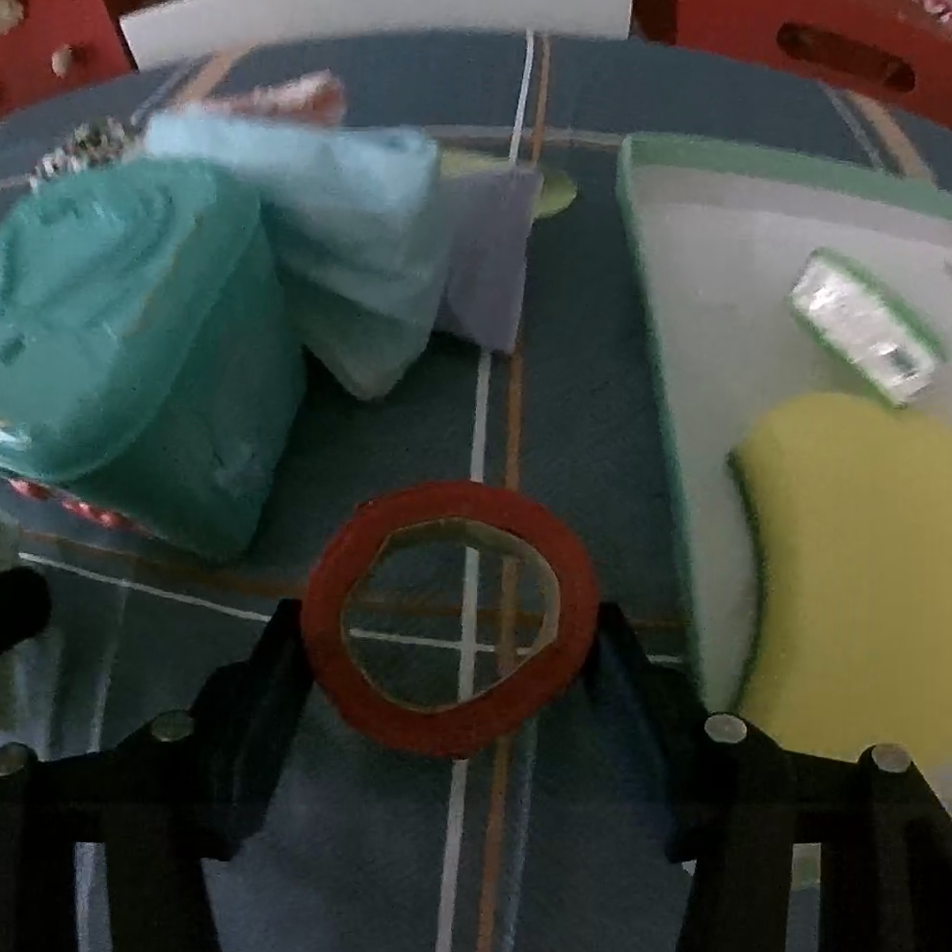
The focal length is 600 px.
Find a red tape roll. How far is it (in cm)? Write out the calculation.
Location: (428, 511)
Edge pixels: (331, 701), (560, 521)
Apparent span = sqrt((560 - 331)^2 + (701 - 521)^2) = 291 px
Actual span ≈ 5.4 cm
Distance from the camera = focal length * actual span / apparent span = 600 * 5.4 / 291 = 11.1 cm
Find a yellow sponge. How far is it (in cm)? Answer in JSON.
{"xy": [861, 493], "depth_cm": 11.7}
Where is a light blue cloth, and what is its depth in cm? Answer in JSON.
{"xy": [358, 228], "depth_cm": 12.7}
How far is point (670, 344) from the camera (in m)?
0.175
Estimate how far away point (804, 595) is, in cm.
11.1
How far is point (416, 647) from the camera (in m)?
0.145
